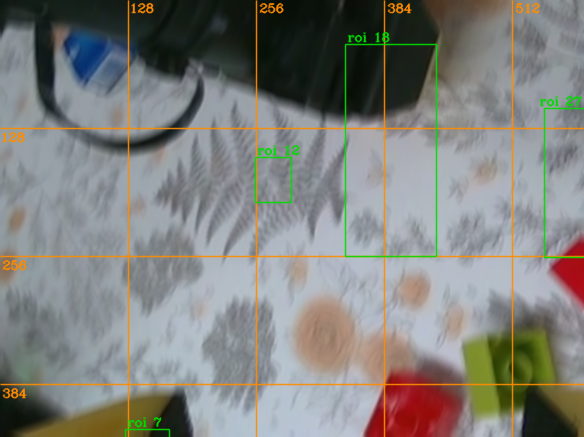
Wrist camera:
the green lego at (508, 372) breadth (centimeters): 3.8
